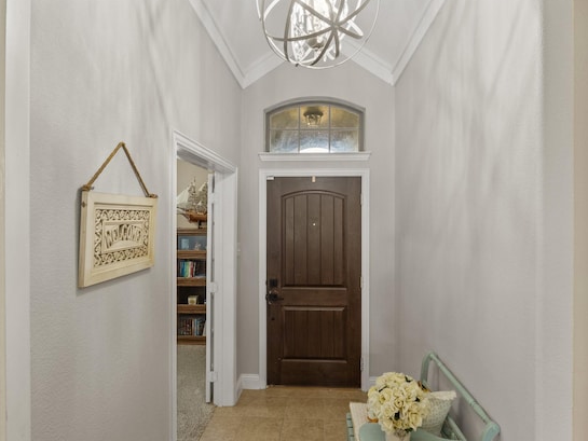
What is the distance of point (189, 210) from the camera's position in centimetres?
513

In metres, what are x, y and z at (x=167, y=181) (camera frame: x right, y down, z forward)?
(-0.63, -0.19, 1.98)

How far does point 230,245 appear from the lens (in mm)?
3376

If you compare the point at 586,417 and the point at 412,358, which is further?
the point at 412,358

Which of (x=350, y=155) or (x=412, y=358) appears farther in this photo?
(x=350, y=155)

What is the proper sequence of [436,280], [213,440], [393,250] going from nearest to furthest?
[436,280] → [213,440] → [393,250]

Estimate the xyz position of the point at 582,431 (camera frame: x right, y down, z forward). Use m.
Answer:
(0.85, 0.63, 1.15)

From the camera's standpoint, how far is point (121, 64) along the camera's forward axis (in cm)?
151

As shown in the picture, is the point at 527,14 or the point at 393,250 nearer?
the point at 527,14

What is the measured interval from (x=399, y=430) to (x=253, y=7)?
2738 millimetres

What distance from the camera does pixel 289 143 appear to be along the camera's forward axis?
12.5ft

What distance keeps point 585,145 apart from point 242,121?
2.97m

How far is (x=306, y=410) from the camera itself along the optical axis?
10.7 feet

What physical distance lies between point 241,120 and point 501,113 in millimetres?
2626

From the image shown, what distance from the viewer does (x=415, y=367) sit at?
2.76 meters

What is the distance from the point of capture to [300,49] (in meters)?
1.71

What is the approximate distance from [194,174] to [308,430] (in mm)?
3590

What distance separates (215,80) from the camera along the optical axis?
280 centimetres

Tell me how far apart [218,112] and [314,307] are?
6.39 ft

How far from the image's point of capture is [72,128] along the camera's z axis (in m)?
1.23

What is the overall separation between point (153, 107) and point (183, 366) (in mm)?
3355

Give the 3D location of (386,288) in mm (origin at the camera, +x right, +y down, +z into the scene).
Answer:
(858, 628, 3620)

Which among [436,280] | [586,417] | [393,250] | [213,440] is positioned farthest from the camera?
[393,250]
